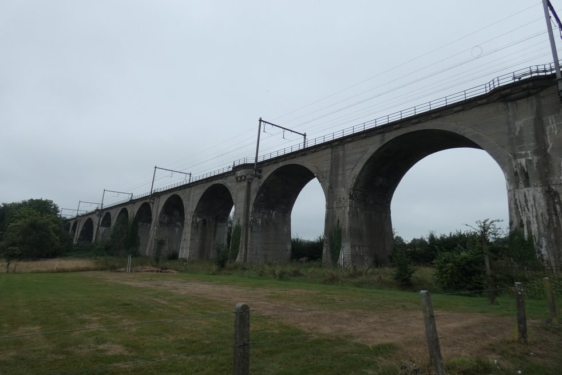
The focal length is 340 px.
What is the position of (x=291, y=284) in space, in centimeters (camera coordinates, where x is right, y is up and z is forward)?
(65, -627, 2222)

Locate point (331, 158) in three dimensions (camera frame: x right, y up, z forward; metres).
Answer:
(4.83, 2.78, 32.70)

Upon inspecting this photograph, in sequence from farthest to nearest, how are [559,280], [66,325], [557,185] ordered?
[557,185]
[559,280]
[66,325]

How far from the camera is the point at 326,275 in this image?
2450 centimetres

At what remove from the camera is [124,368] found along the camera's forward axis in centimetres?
537

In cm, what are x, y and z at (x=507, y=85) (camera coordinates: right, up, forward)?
(1413, 636, 2136)

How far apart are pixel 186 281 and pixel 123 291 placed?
7.70 meters

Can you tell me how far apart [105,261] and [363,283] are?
100 feet

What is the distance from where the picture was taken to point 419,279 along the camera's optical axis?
20.4 metres

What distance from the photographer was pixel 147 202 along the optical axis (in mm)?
65487

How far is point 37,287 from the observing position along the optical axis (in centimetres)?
1780

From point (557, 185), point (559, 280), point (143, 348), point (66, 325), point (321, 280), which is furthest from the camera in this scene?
point (321, 280)

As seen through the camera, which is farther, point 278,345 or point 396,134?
point 396,134

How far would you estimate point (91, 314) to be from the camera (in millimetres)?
9879

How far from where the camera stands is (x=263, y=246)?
4143 cm

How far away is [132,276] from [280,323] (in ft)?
73.0

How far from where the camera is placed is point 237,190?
142 ft

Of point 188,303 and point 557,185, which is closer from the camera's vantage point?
point 188,303

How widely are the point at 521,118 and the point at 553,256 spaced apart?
834 cm

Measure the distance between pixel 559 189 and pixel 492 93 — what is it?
7419 mm

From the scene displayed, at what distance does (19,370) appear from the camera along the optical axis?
5.27 meters

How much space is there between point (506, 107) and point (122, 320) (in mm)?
23924

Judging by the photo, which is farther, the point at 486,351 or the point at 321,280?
the point at 321,280
